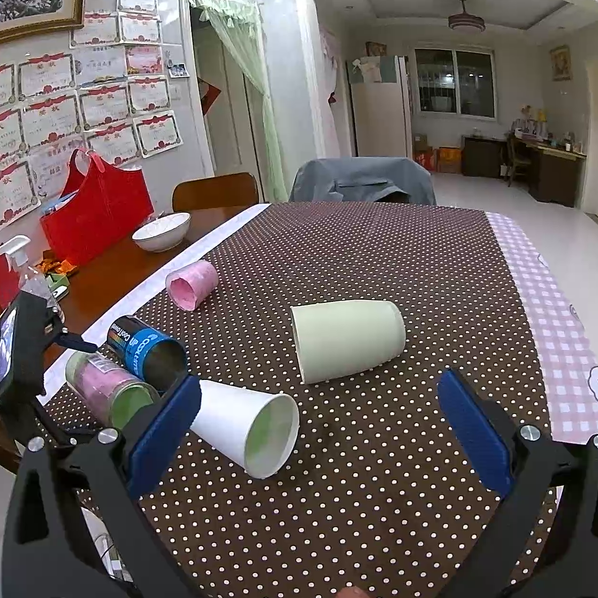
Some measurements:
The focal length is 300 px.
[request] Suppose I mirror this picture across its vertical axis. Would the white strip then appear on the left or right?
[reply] right
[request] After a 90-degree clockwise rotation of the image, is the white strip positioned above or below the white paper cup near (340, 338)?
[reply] above
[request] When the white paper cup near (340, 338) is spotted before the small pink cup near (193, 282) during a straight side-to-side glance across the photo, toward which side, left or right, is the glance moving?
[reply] left
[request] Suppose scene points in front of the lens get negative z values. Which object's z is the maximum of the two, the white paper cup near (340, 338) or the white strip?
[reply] the white paper cup
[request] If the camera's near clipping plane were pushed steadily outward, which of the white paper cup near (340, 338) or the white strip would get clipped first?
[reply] the white paper cup
